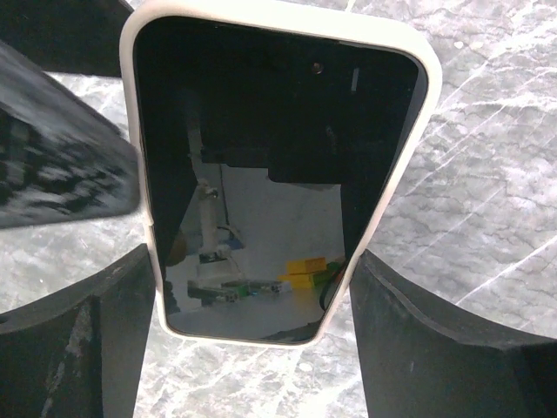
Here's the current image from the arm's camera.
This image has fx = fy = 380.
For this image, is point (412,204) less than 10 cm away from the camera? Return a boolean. False
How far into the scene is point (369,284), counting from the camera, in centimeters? Around 11.5 cm
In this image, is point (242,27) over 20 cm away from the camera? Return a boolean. False
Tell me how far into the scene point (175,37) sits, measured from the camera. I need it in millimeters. Around 81 mm
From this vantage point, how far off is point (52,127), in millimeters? Around 71 mm
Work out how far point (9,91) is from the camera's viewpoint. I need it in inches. Around 2.6 in
